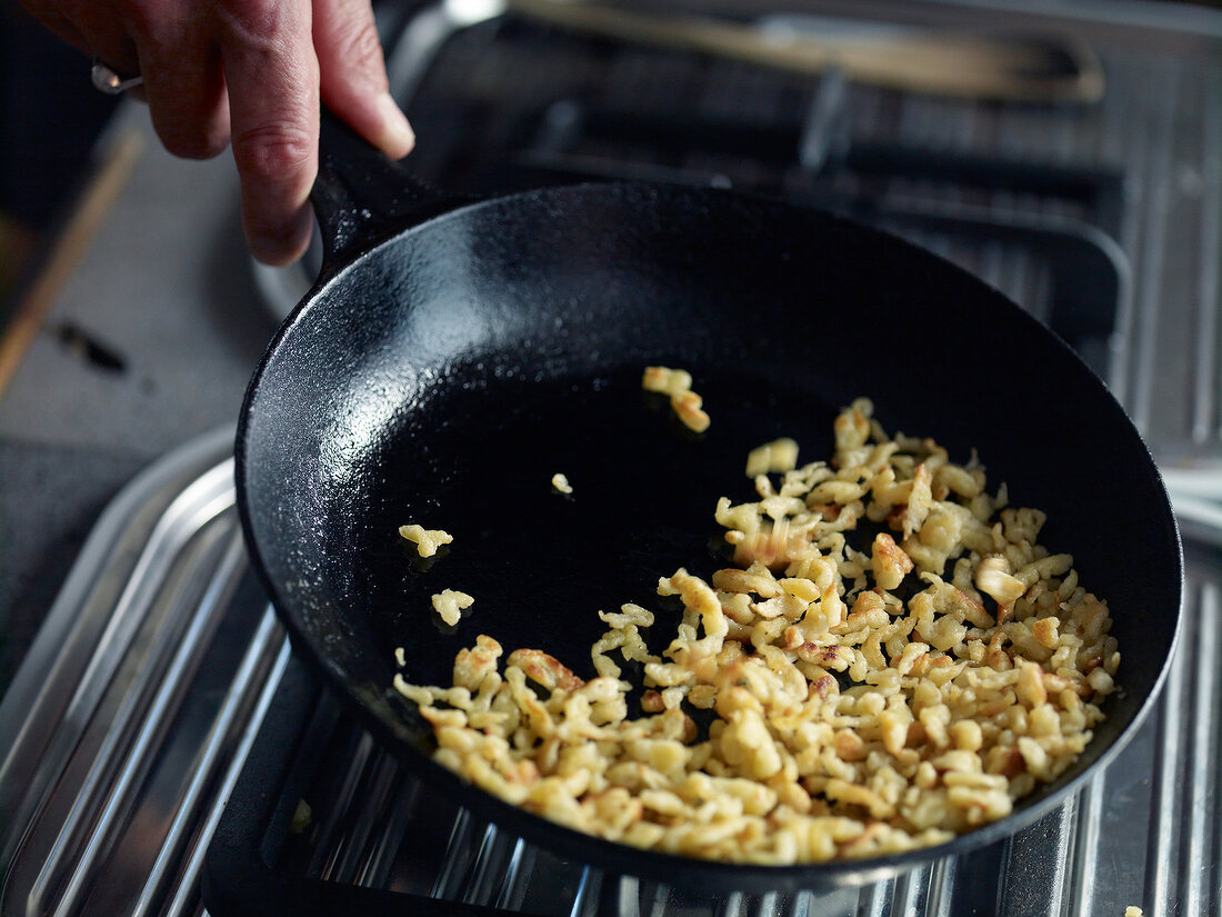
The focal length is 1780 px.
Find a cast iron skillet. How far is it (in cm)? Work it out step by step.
Position in the image: (560, 387)
Edge pixels: (244, 416), (1153, 467)
Size in pixels = √((1153 − 244)² + (467 − 416)²) = 910 px
Real size ≈ 23.5 cm
Depth = focal length × real size ÷ size in pixels = 1780 × 23.5 ÷ 910 = 46.0 cm
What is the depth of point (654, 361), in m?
0.492
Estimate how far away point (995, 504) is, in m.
0.456
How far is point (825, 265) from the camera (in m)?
0.489
